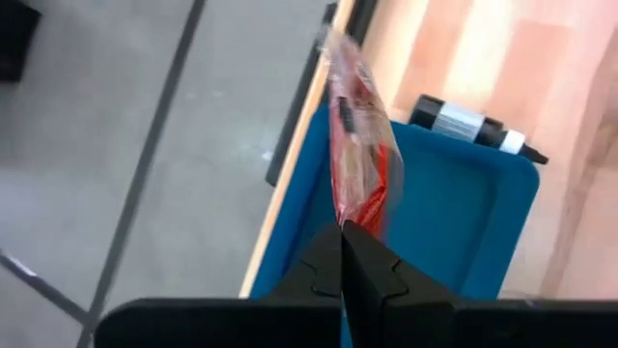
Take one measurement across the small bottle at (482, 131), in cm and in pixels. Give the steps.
Real span ≈ 11.2 cm
Edges: (414, 107), (536, 150)
Span in pixels = sqrt((536 - 414)^2 + (150 - 107)^2) = 129 px
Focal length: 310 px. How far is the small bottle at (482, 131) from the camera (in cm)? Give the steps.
Distance from the camera = focal length * real span / span in pixels = 310 * 11.2 / 129 = 26.9 cm
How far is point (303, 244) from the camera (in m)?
0.342
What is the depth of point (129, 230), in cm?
151.3
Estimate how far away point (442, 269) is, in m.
0.300
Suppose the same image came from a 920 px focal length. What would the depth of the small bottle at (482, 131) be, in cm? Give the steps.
Distance from the camera = focal length * real span / span in pixels = 920 * 11.2 / 129 = 79.9 cm
